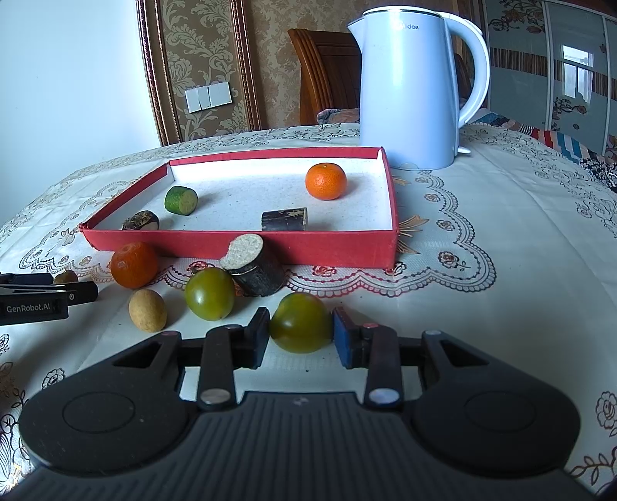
<question>With pixel x increasing to the right, is the pale blue kettle at (412,89)'s x-coordinate minus the image centre's x positive or negative?</question>
<answer>Positive</answer>
<question>Would a gripper entering from the left border of the photo reach the pale blue kettle at (412,89) sooner than one entering from the right border?</question>
<answer>No</answer>
